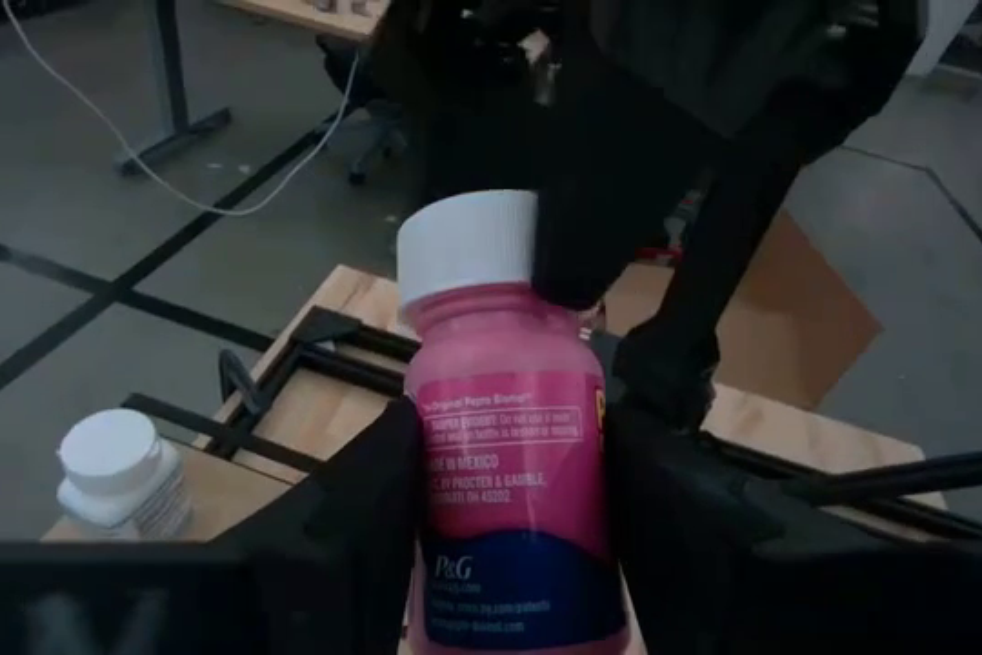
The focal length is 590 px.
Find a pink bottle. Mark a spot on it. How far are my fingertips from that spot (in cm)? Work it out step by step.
Where the fingertips would meet: pixel (518, 435), depth ≈ 11.0 cm
Pink bottle: pixel (515, 581), depth ≈ 8.4 cm
Forward = object depth − fingertip depth = 8.4 − 11.0 = -2.6 cm
Right of the fingertips ≈ -0.3 cm
Down from the fingertips ≈ 1.6 cm
Distance = √(forward² + right² + down²) = √((-2.6)² + (-0.3)² + 1.6²) = 3.1 cm
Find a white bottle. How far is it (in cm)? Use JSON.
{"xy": [122, 497], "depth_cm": 27.1}
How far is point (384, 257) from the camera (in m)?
2.311
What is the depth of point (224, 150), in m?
2.747
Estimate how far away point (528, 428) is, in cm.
8.9
